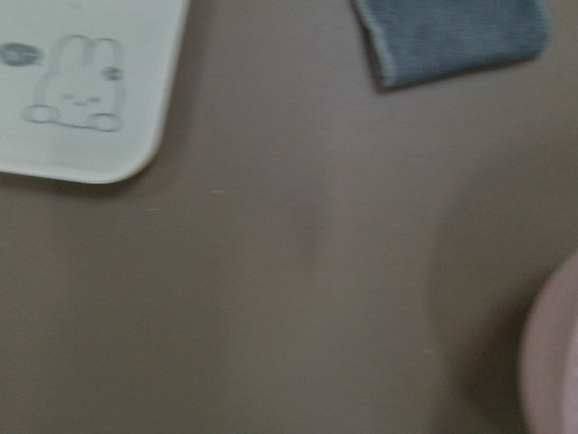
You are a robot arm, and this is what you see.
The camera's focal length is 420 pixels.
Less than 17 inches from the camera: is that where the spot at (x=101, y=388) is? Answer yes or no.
yes
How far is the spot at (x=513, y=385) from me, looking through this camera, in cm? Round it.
27
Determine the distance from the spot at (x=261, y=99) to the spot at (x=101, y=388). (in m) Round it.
0.21
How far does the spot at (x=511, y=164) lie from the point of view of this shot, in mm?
289
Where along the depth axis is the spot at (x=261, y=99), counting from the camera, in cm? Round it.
28
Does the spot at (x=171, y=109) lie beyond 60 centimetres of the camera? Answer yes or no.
no
